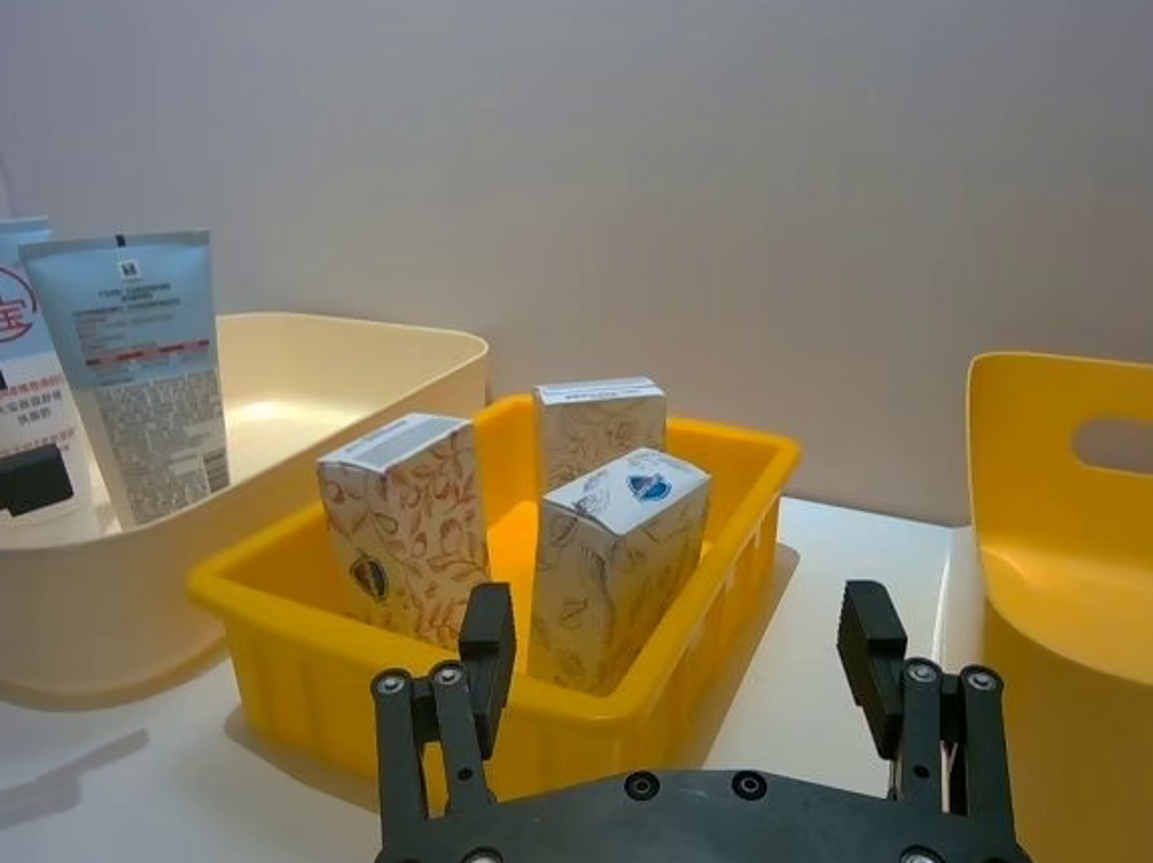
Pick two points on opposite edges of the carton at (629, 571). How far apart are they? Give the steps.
Real size ≈ 5.9 cm
Endpoints: (537, 564), (688, 576)
Apparent size = √((688 − 537)² + (576 − 564)²) = 151 px
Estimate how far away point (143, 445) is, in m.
0.37
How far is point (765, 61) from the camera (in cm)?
44.0
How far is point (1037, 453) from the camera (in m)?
0.43
